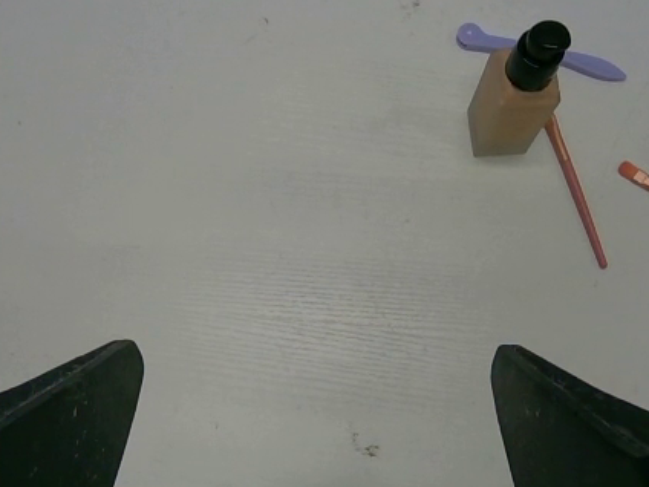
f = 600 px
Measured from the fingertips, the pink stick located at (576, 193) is 10 in away.
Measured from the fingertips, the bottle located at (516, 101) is 8 in away.
